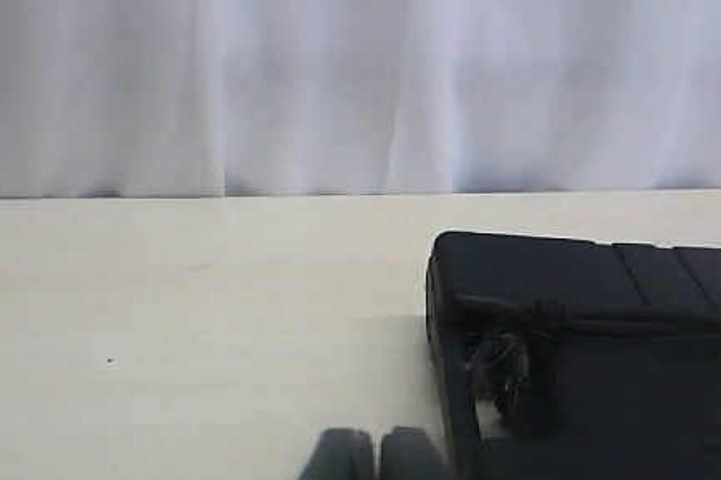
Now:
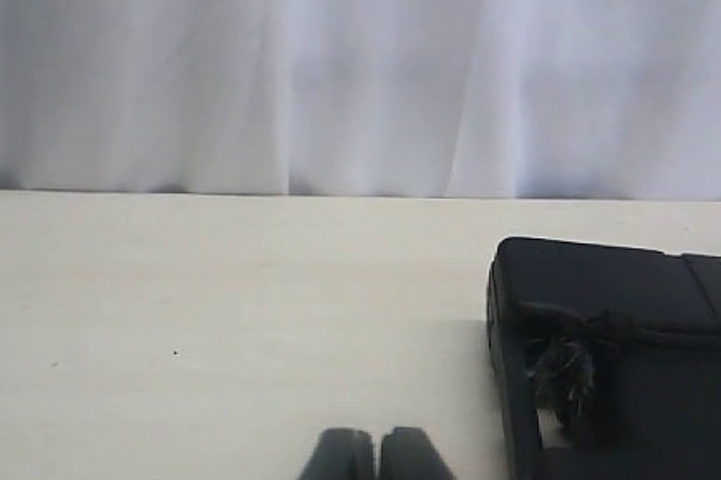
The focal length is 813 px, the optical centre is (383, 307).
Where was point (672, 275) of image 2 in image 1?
[603, 264]
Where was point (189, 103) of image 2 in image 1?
[118, 105]
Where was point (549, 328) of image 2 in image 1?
[486, 321]
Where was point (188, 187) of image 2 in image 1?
[120, 191]
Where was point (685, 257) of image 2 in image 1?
[616, 246]
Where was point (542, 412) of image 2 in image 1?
[480, 404]
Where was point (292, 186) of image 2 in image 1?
[228, 186]
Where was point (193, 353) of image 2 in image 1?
[129, 359]
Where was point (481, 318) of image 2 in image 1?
[420, 313]
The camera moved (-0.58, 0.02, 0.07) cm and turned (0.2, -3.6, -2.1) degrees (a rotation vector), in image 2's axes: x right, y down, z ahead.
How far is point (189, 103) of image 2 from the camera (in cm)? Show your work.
Match in image 1: (118, 105)
Lens distortion: small
Without the rotation = (118, 105) rotated by (-0.2, 3.6, 2.1) degrees = (181, 103)
Shift in x = 181 - 189 = -8 px, too small to triangulate
Depth by eye ≈ 62.3 cm
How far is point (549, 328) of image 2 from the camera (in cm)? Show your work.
Match in image 1: (486, 321)
Lens distortion: small
Without the rotation = (486, 321) rotated by (-0.2, 3.6, 2.1) degrees = (538, 329)
Shift in x = 538 - 549 = -11 px
Pixels from centre = 538 - 383 = 155 px
Depth = (focal length × move right - pixels from centre × move ahead) / shift = (813 × (-0.58) - 155 × 0.07) / (-11) = (-471.54 - 10.85) / (-11) = -482.39 / (-11) = 43.9 cm
